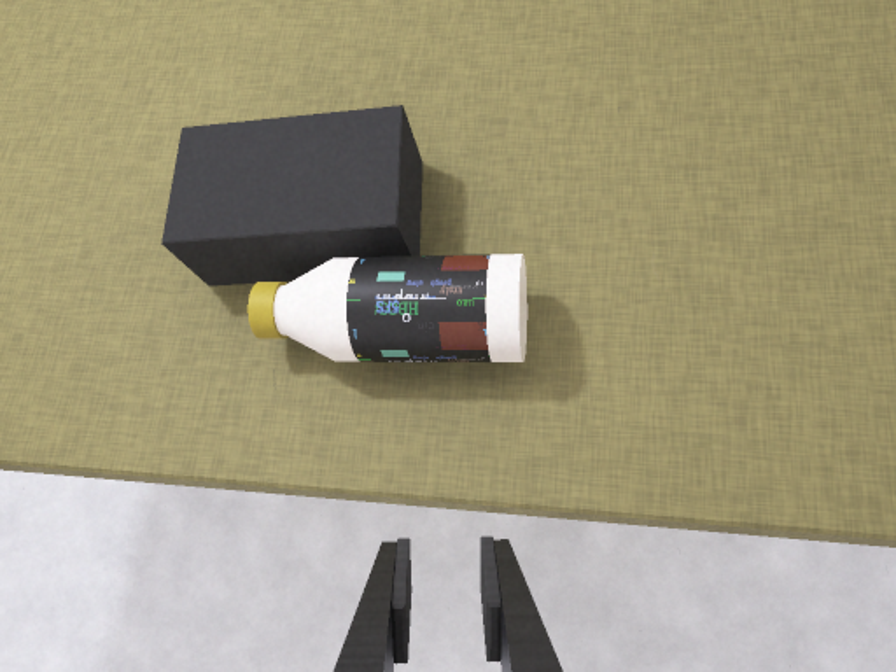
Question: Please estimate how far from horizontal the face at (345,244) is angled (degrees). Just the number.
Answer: 90

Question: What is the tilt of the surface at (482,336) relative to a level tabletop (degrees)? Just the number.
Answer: 53

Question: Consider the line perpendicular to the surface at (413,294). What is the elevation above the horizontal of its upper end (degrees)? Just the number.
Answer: 82

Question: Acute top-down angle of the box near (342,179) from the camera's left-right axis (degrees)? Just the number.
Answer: 1

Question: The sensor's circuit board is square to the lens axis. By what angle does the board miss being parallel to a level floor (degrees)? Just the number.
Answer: 23

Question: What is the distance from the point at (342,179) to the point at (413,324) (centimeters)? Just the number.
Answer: 8.8

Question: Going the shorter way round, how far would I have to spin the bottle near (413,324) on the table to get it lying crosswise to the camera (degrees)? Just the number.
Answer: 4

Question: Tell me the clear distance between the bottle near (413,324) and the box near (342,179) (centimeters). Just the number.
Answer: 0.5

